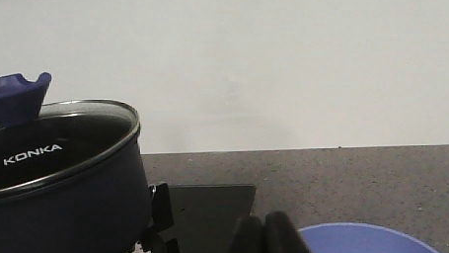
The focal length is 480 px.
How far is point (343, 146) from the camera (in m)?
0.663
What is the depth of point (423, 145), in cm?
62.6
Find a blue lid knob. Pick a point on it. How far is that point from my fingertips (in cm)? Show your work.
Where the fingertips would meet: pixel (270, 249), depth ≈ 11.7 cm
Blue lid knob: pixel (10, 99), depth ≈ 35.6 cm
Ahead = object depth − fingertip depth = 35.6 − 11.7 = 23.9 cm
Right of the fingertips ≈ -18.8 cm
Down from the fingertips ≈ -4.6 cm
Distance = √(ahead² + right² + down²) = √(23.9² + (-18.8)² + (-4.6)²) = 30.8 cm
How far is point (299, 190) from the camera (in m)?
0.561
